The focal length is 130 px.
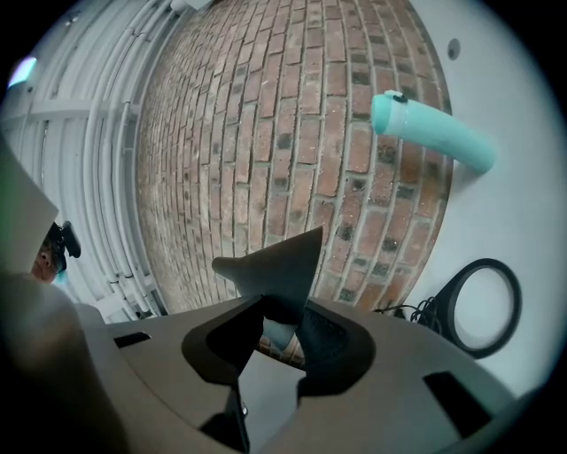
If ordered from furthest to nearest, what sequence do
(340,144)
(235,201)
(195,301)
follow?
(195,301) > (235,201) > (340,144)

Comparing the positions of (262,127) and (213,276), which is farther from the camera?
(213,276)

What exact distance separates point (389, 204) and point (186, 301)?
1.20 m

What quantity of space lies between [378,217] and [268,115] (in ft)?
1.20

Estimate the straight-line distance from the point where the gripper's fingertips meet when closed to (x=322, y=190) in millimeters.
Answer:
251

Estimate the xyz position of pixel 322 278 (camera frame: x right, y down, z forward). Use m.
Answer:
(0.109, 0.138, 0.344)

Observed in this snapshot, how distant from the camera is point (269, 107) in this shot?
0.923 feet

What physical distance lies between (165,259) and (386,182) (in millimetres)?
1177

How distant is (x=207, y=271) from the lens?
1.783 feet

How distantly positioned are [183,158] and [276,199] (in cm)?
45.3

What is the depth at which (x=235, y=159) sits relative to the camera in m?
0.36

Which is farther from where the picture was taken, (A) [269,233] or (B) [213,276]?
(B) [213,276]

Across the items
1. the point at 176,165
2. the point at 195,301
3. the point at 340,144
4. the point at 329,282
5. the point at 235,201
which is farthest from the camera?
the point at 195,301

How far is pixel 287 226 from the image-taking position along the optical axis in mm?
346

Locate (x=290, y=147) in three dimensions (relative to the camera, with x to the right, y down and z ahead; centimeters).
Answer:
(2.0, -19.3, 29.4)

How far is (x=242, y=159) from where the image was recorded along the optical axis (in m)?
0.35

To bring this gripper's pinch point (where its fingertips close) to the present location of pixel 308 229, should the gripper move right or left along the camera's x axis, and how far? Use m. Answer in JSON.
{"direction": "right", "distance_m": 0.073}

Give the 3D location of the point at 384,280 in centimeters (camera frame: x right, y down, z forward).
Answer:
(25.7, 13.2, 27.8)

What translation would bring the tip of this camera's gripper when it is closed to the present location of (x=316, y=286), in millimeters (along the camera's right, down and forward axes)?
(106, 114, 251)

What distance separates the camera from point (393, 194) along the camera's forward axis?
0.765ft

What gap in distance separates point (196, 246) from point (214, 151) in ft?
1.30

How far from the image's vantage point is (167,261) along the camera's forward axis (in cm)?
72.1

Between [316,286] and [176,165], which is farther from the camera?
[176,165]

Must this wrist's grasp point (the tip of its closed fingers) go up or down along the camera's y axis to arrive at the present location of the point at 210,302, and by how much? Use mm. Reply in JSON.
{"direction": "down", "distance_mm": 347}

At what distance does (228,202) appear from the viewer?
15.83 inches

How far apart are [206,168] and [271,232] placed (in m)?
0.32

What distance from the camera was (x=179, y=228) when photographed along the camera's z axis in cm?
55.6
